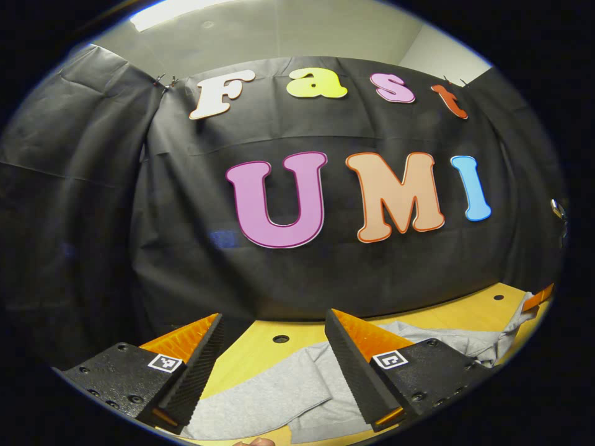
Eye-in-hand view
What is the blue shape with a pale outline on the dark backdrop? A letter I
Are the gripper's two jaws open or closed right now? Open
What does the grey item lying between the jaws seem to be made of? Soft fabric
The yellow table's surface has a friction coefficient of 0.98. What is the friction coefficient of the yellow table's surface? 0.98
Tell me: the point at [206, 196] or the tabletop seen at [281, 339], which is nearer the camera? the tabletop seen at [281, 339]
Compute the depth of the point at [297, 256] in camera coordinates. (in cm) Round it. approx. 59 cm
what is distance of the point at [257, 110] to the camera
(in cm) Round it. approx. 64 cm
